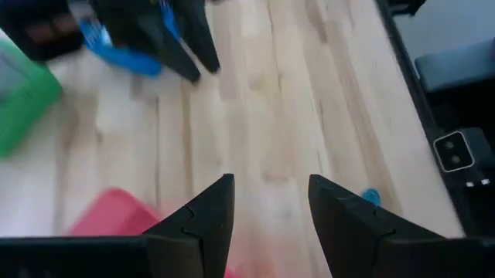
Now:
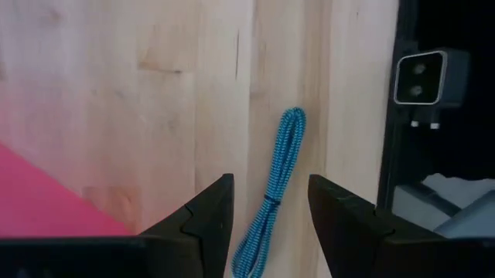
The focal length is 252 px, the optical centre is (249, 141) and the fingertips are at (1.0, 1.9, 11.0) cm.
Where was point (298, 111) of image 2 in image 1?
[371, 190]
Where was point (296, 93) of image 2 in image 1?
[365, 178]
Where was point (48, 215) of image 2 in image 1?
out of view
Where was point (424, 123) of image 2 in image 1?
[476, 181]
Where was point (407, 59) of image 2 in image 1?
[438, 141]
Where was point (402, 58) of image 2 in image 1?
[435, 141]
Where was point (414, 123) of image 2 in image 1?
[469, 183]
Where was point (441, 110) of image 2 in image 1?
[482, 167]
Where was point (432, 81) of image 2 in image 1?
[463, 150]
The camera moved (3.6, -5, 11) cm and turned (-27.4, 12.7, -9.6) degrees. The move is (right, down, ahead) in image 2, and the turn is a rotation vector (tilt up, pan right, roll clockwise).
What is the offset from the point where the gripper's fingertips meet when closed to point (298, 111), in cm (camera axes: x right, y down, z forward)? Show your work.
Match in image 1: (371, 190)
Lens distortion: small
Without the rotation = (371, 190) rotated by (27.4, -12.7, 9.6) degrees = (309, 82)
Disparity in y = 82 - 111 = -29 px
Pixels from centre = 82 - 141 = -59 px
Depth = (focal length × move down - pixels from centre × move ahead) / disparity = (252 × (-5) - (-59) × 11) / (-29) = (-1260 - (-649)) / (-29) = -611 / (-29) = 21.1 cm
Right of the camera = (x - centre x) × depth / focal length = (298 - 249) × 21.1 / 252 = 4.1 cm
Down from the camera = (y - centre y) × depth / focal length = (111 - 141) × 21.1 / 252 = -2.5 cm
From the fingertips = (right, down, depth) - fingertips = (4.1, -2.5, 21.1) - (1.0, 1.9, 11.0) = (3.1, -4.4, 10.1) cm
Between the fingers? no
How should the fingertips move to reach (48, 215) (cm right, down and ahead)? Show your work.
Match in image 1: out of view, so can't triangulate
Depth ≈ 19.1 cm
Right of the camera ≈ -15.5 cm
Down from the camera ≈ 5.8 cm
From the fingertips = (right, down, depth) - fingertips = (-15.5, 5.8, 19.1) - (1.0, 1.9, 11.0) = (-16.5, 3.9, 8.1) cm
Between the fingers? no
